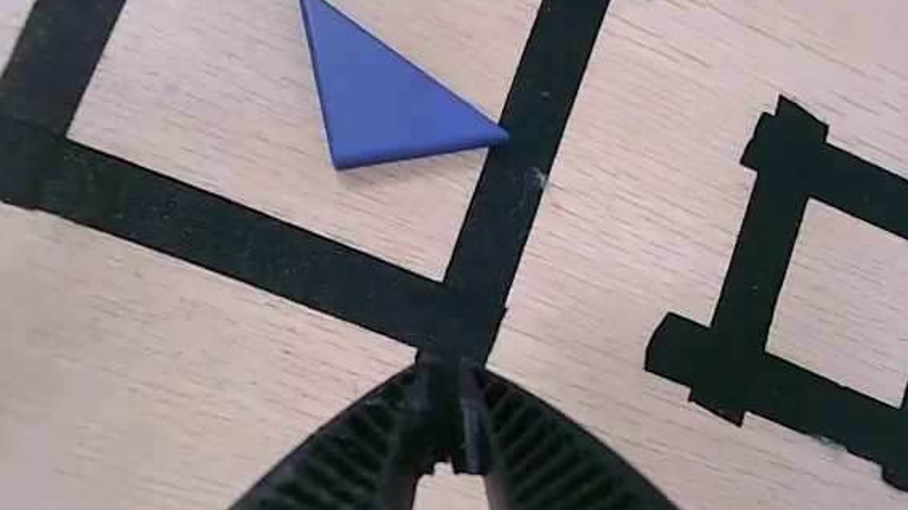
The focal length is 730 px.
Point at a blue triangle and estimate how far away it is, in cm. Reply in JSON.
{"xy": [387, 95], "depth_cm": 19.0}
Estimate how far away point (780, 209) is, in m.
0.22
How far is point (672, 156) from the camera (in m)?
0.21
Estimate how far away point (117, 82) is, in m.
0.18
